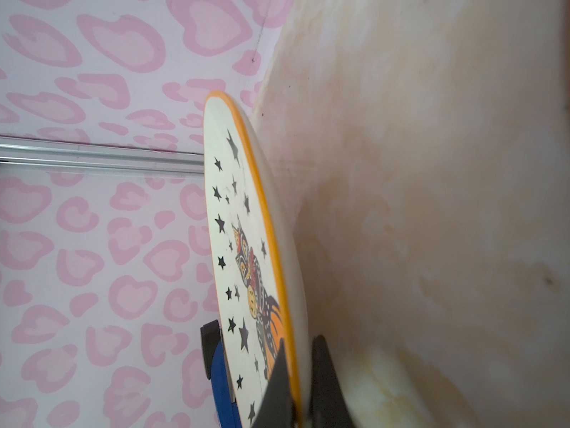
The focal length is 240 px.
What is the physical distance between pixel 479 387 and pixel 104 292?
52.0 cm

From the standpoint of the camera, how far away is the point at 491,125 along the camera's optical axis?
58 mm

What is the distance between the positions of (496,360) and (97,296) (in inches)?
20.82

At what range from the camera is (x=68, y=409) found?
1.269ft

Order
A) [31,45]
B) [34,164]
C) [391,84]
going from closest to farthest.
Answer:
[391,84]
[31,45]
[34,164]

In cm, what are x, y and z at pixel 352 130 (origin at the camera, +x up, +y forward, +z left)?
(3.7, 11.1, -3.2)

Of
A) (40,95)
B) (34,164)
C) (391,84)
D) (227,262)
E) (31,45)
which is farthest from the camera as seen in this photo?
(34,164)

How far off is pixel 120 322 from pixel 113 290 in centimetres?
5.3

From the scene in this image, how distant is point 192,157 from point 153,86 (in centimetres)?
17.8

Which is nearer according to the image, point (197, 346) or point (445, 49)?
point (445, 49)

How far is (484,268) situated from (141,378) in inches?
20.92

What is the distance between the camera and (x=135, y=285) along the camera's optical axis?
447 millimetres

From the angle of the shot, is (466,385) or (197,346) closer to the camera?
(466,385)

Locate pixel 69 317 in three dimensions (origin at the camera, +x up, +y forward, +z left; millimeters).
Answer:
(-155, 408, 345)

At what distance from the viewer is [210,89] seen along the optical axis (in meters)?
0.323

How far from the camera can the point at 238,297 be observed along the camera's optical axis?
0.209 meters

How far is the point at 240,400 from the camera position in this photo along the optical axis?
19.3cm

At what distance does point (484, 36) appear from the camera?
60 mm

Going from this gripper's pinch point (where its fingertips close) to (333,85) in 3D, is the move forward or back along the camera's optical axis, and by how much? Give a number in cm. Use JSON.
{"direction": "forward", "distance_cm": 3.2}

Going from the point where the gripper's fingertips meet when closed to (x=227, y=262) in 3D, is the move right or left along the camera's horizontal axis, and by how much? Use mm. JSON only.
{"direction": "left", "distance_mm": 59}

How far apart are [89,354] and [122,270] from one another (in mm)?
128

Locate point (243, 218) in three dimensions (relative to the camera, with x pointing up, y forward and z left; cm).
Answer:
(-0.3, 16.4, 2.7)

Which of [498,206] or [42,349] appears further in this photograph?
[42,349]

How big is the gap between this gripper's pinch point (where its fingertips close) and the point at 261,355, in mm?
77

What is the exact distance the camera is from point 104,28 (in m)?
0.242

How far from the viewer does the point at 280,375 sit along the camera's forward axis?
0.232 ft

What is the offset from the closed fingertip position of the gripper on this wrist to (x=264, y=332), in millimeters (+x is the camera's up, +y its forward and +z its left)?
(-16, 53, 18)
